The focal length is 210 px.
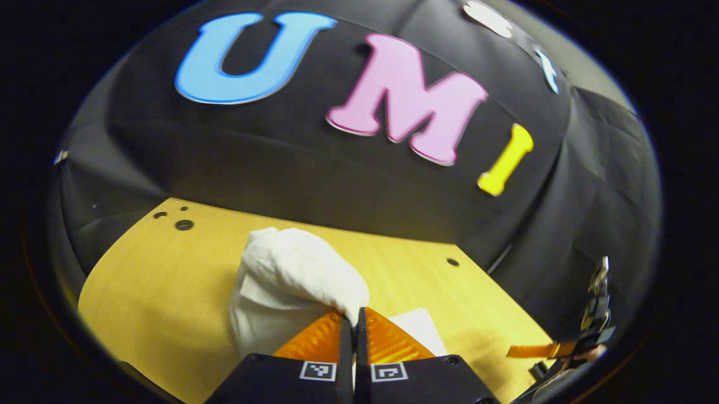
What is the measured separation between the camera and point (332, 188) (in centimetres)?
53.2

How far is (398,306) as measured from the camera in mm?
379

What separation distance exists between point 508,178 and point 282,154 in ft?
2.608

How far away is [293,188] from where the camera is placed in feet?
1.689

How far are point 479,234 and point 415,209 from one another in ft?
1.362

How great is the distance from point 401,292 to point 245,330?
1.233ft

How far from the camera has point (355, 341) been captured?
8.7 cm

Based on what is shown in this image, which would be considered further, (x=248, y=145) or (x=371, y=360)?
(x=248, y=145)

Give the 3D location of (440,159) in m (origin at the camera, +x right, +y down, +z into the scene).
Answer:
(0.227, -0.139, 0.535)

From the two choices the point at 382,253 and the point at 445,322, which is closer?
the point at 445,322

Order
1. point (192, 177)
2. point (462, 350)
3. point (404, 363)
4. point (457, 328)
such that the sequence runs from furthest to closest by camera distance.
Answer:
point (192, 177), point (457, 328), point (462, 350), point (404, 363)

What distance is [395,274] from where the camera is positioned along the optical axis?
502mm

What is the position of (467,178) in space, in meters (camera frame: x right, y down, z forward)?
(0.352, -0.092, 0.601)

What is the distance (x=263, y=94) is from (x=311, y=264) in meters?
0.402

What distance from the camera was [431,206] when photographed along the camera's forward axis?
0.634 meters

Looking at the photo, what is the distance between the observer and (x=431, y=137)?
491 mm

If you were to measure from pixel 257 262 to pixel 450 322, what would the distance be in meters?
0.441

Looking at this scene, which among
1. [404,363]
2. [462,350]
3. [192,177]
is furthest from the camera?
[192,177]

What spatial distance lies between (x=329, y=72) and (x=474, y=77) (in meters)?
0.415

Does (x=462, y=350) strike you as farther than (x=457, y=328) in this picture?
No

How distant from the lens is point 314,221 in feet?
1.950

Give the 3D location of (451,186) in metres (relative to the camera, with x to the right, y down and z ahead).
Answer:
(0.291, -0.060, 0.604)

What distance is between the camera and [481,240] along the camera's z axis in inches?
31.82
